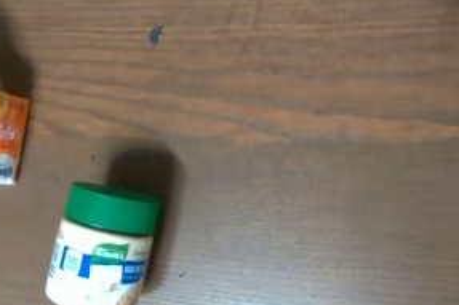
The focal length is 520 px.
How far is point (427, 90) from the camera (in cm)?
35.7
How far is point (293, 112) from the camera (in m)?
0.38
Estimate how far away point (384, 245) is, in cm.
35.8
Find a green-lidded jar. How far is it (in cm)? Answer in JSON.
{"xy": [111, 214], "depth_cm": 34.9}
